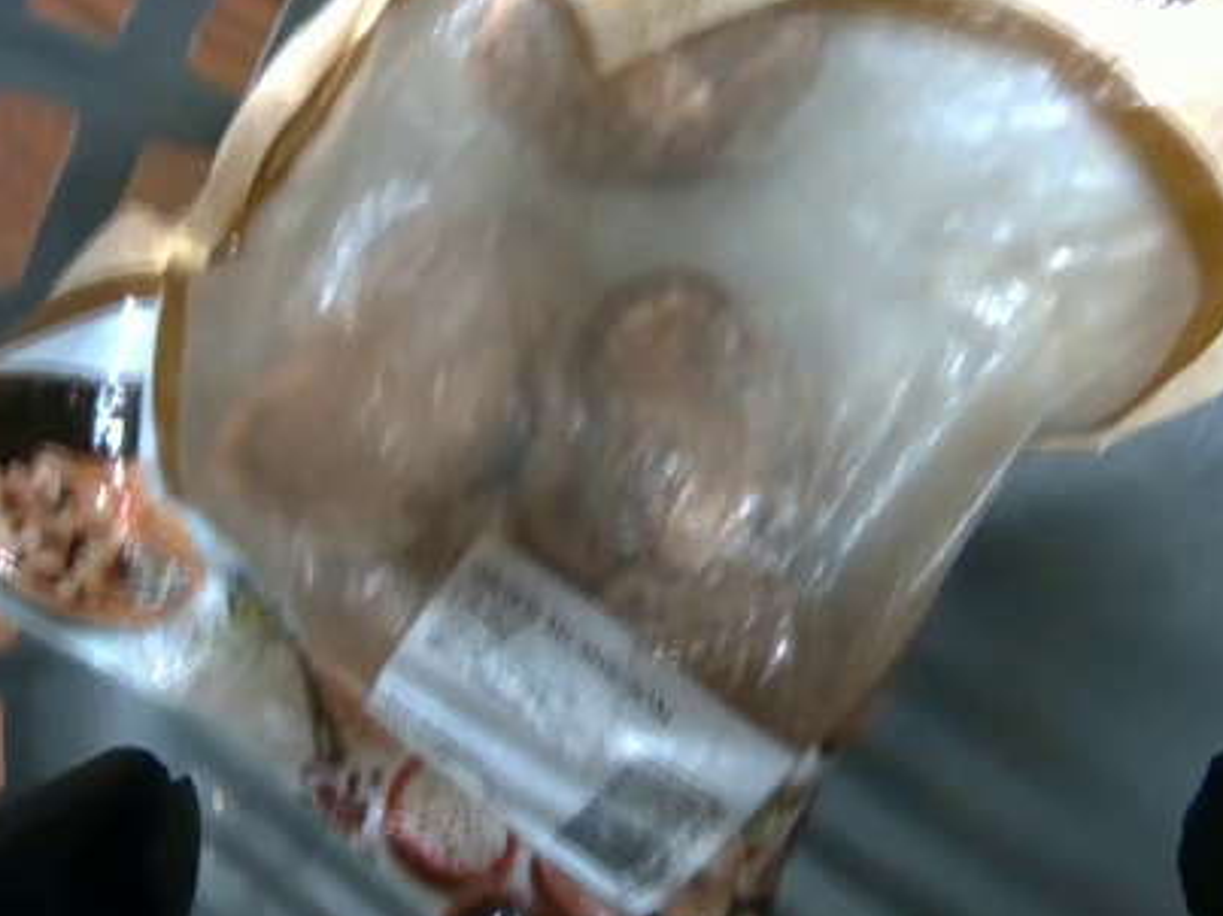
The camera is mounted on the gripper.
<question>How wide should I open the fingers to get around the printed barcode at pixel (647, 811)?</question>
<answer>approx. 0.5 inches</answer>
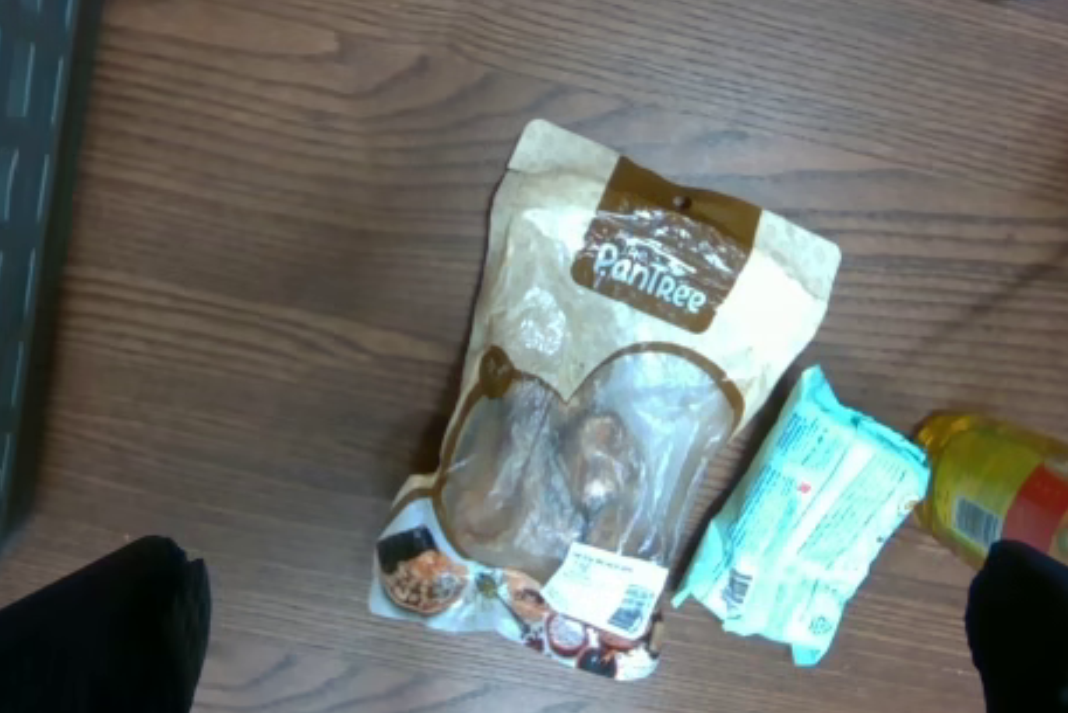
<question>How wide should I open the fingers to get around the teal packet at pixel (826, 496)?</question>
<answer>approx. 2.8 inches</answer>
